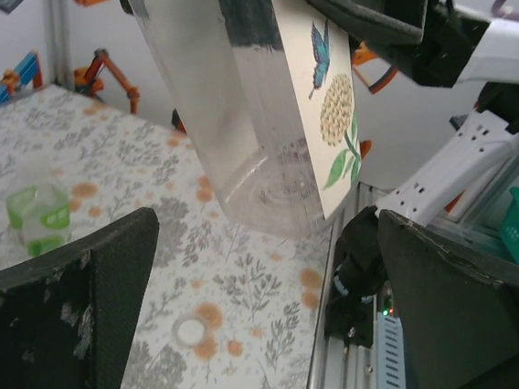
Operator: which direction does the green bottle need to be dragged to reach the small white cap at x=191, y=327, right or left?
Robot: right
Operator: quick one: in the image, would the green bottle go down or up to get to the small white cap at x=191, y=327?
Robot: down
